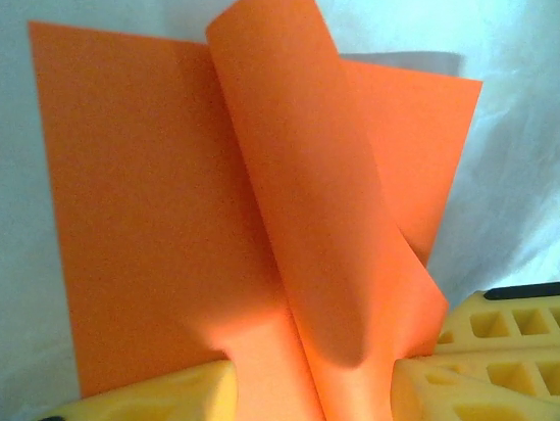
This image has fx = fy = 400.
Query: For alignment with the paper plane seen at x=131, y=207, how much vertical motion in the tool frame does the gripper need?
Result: Shift 4.7 cm up to line up.
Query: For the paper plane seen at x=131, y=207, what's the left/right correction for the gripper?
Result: It comes to 2.9 cm to the left.
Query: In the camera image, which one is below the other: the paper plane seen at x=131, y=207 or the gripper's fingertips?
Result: The gripper's fingertips appear below the paper plane seen at x=131, y=207 in the camera image.
